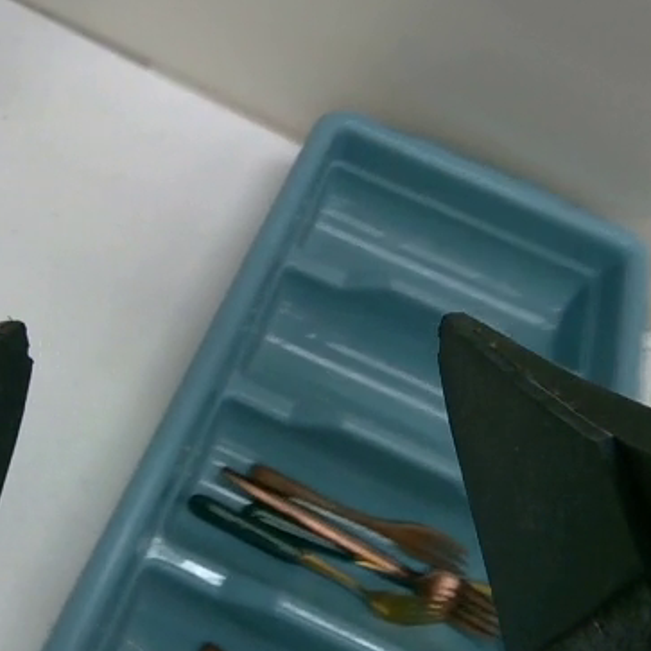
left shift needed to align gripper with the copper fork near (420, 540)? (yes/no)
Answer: No.
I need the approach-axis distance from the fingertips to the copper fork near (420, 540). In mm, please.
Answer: Roughly 72mm ahead of the tips.
